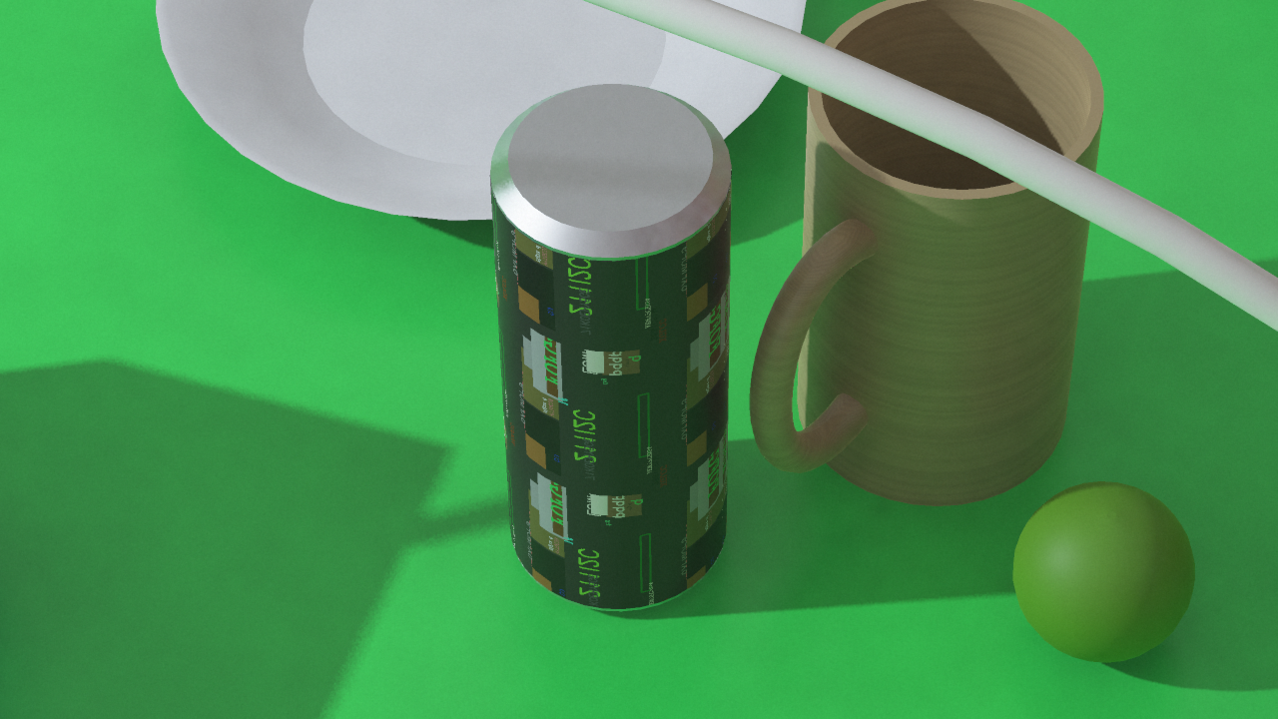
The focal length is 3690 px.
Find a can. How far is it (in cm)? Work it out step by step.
Pixel: (614, 342)
Opposite edges: (500, 347), (728, 347)
Size in the image = 728 - 500 = 228 px
Real size: about 5.2 cm
Distance = focal length * real size / size in the image = 3690 * 5.2 / 228 = 84.2 cm
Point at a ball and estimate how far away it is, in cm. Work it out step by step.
Pixel: (1103, 571)
Opposite edges: (1013, 566), (1194, 577)
Size in the image = sqrt((1194 - 1013)^2 + (577 - 566)^2) = 181 px
Real size: about 4.2 cm
Distance = focal length * real size / size in the image = 3690 * 4.2 / 181 = 85.6 cm
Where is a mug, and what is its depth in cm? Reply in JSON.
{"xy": [933, 271], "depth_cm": 84.9}
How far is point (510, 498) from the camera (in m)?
0.887
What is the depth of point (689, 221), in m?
0.797
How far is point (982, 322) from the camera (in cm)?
86.3
